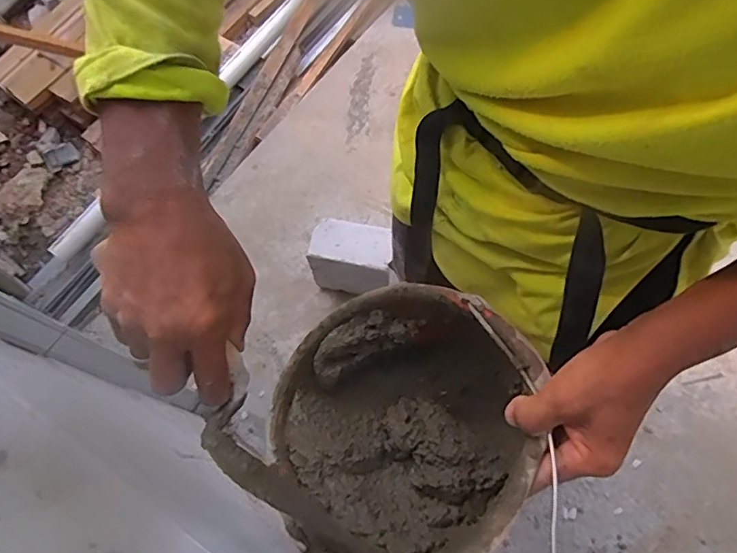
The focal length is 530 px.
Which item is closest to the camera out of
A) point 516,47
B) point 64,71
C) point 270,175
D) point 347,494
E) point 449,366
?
point 516,47

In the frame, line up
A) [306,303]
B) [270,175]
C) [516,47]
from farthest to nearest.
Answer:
[270,175] → [306,303] → [516,47]

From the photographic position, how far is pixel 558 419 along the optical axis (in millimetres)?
358

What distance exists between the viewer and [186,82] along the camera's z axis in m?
0.306

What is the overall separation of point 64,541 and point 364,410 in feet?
0.904

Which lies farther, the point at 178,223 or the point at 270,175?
the point at 270,175

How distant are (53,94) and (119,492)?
248.1 centimetres

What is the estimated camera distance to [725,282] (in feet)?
1.093

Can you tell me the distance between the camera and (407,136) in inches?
19.01

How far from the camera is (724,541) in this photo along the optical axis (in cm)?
110.6

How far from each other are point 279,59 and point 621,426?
2.107 meters

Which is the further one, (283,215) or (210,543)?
(283,215)

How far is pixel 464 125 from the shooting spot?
1.254 feet

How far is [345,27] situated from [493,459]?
7.453 ft

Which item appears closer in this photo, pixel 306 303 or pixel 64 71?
pixel 306 303

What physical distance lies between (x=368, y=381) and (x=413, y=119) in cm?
26.2

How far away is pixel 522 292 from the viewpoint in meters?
0.450

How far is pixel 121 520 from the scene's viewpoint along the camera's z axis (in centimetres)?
33.4

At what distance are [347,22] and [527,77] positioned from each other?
7.685 ft

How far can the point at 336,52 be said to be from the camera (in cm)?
228.2

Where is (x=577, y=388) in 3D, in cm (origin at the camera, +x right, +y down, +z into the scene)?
(13.7, 7.3, 34.5)

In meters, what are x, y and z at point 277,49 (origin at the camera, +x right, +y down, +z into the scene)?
(-0.371, -0.928, 2.143)

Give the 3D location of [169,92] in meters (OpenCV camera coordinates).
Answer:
(-0.114, -0.106, 0.302)
